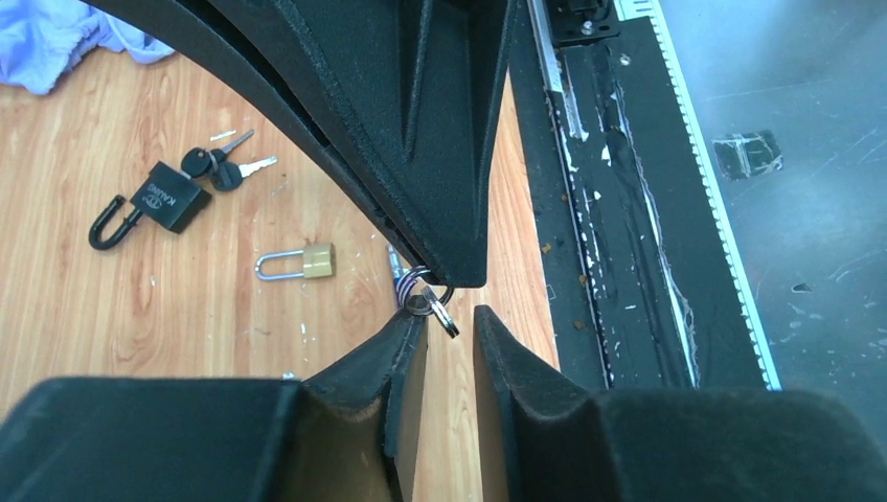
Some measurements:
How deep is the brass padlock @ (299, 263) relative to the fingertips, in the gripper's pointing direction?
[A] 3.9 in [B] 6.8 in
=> [B]
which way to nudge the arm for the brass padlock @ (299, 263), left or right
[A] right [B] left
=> [B]
